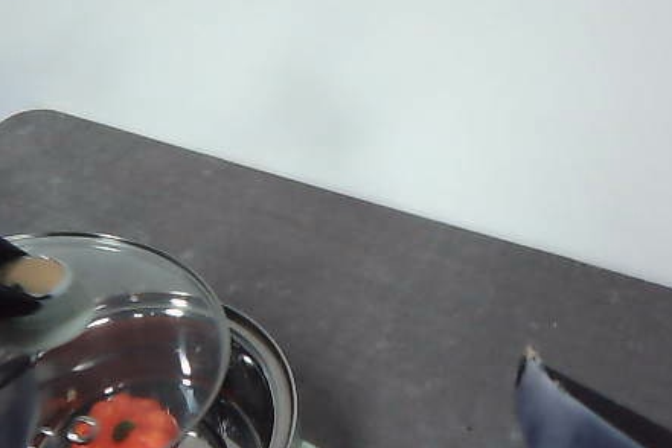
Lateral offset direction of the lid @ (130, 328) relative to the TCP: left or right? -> left
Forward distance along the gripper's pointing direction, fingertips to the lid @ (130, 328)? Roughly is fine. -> 38 centimetres
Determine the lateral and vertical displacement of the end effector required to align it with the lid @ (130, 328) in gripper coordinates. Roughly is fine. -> left by 12 centimetres, then down by 20 centimetres
